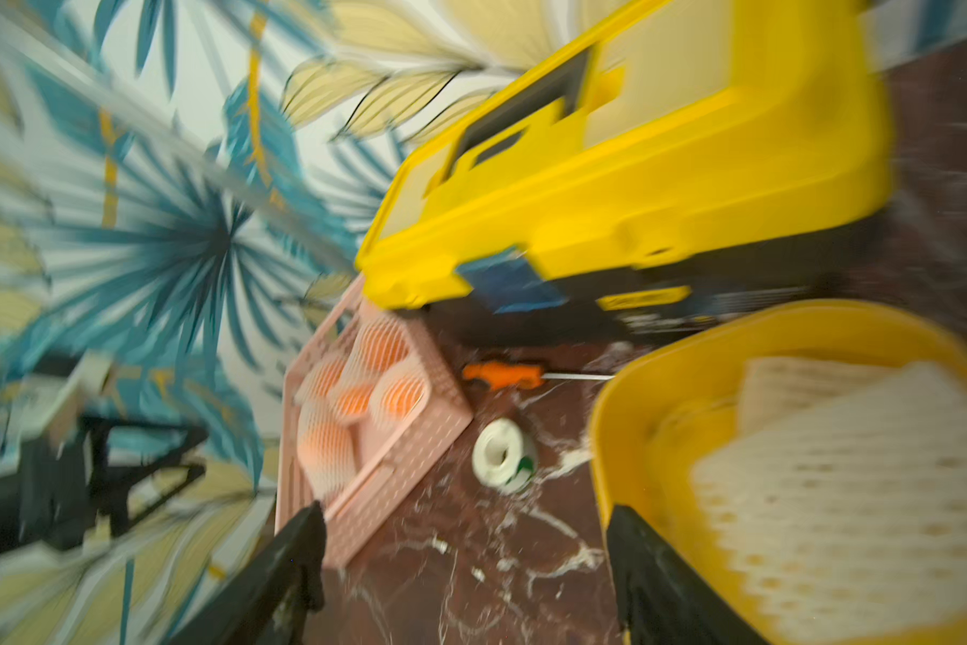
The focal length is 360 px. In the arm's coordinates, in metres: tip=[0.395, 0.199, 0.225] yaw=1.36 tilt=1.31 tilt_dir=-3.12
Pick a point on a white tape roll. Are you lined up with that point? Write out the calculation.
White tape roll: at (505, 451)
Where the gripper would land, going straight down: (697, 617)
Gap right in the picture ≈ -0.109 m
Gap up in the picture ≈ 0.116 m
Picture right, in the arm's axes = (cos(yaw), sin(yaw)) = (cos(1.36), sin(1.36)) = (0.209, 0.978)
Picture up, in the arm's axes = (-sin(yaw), cos(yaw)) = (-0.978, 0.209)
Move = gap right × picture right + gap up × picture up = -0.109 × (0.209, 0.978) + 0.116 × (-0.978, 0.209) = (-0.136, -0.082) m
Goal = tip + move = (0.395, 0.199) + (-0.136, -0.082) = (0.259, 0.117) m
Distance to move = √((-0.136)² + (-0.082)²) = 0.159 m
Lined up (within 0.02 m)? 0.159 ≥ 0.02, so no
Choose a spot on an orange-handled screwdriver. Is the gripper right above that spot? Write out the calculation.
Orange-handled screwdriver: at (505, 374)
Where the gripper would land, going straight down: (697, 617)
Gap right in the picture ≈ -0.098 m
Gap up in the picture ≈ 0.188 m
Picture right, in the arm's axes = (cos(yaw), sin(yaw)) = (cos(1.36), sin(1.36)) = (0.209, 0.978)
Picture up, in the arm's axes = (-sin(yaw), cos(yaw)) = (-0.978, 0.209)
Move = gap right × picture right + gap up × picture up = -0.098 × (0.209, 0.978) + 0.188 × (-0.978, 0.209) = (-0.204, -0.057) m
Goal = tip + move = (0.395, 0.199) + (-0.204, -0.057) = (0.191, 0.142) m
Distance to move = √((-0.204)² + (-0.057)²) = 0.212 m
Lined up (within 0.02 m)? 0.212 ≥ 0.02, so no
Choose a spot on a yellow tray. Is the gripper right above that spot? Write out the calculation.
Yellow tray: at (662, 417)
Where the gripper would land, going straight down: (697, 617)
Gap right in the picture ≈ 0.025 m (as if seen from straight overhead; perspective puts the point's pixel left of the landing spot)
Gap up in the picture ≈ 0.104 m
Picture right, in the arm's axes = (cos(yaw), sin(yaw)) = (cos(1.36), sin(1.36)) = (0.209, 0.978)
Picture up, in the arm's axes = (-sin(yaw), cos(yaw)) = (-0.978, 0.209)
Move = gap right × picture right + gap up × picture up = 0.025 × (0.209, 0.978) + 0.104 × (-0.978, 0.209) = (-0.096, 0.046) m
Goal = tip + move = (0.395, 0.199) + (-0.096, 0.046) = (0.299, 0.245) m
Distance to move = √((-0.096)² + 0.046²) = 0.106 m
Lined up (within 0.02 m)? 0.106 ≥ 0.02, so no
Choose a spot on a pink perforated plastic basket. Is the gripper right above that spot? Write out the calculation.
Pink perforated plastic basket: at (397, 455)
Where the gripper would land, going straight down: (697, 617)
Gap right in the picture ≈ -0.216 m
Gap up in the picture ≈ 0.130 m
Picture right, in the arm's axes = (cos(yaw), sin(yaw)) = (cos(1.36), sin(1.36)) = (0.209, 0.978)
Picture up, in the arm's axes = (-sin(yaw), cos(yaw)) = (-0.978, 0.209)
Move = gap right × picture right + gap up × picture up = -0.216 × (0.209, 0.978) + 0.130 × (-0.978, 0.209) = (-0.172, -0.184) m
Goal = tip + move = (0.395, 0.199) + (-0.172, -0.184) = (0.223, 0.015) m
Distance to move = √((-0.172)² + (-0.184)²) = 0.252 m
Lined up (within 0.02 m)? 0.252 ≥ 0.02, so no
